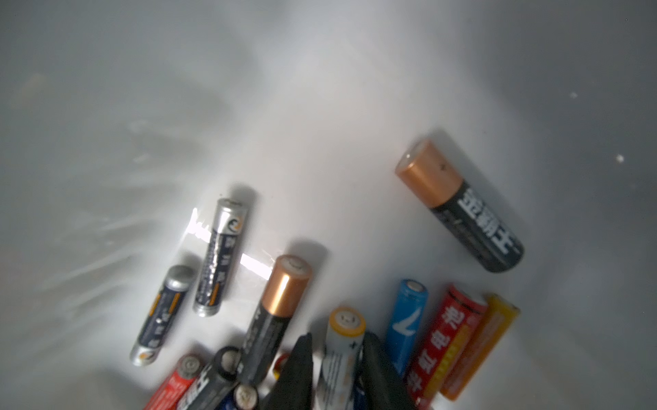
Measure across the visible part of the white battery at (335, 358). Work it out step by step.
Real size ≈ 1.3 cm
Edges: (323, 356), (357, 362)
Apparent size = √((357 - 323)² + (362 - 356)²) = 35 px
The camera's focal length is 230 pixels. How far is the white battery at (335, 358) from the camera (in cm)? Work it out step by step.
Distance = focal length × real size / apparent size = 230 × 1.3 / 35 = 8.5 cm
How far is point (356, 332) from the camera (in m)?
0.084
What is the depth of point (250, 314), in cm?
9.8
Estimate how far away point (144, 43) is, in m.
0.072
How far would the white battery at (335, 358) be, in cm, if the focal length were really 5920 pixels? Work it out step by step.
Distance = focal length × real size / apparent size = 5920 × 1.3 / 35 = 219.9 cm
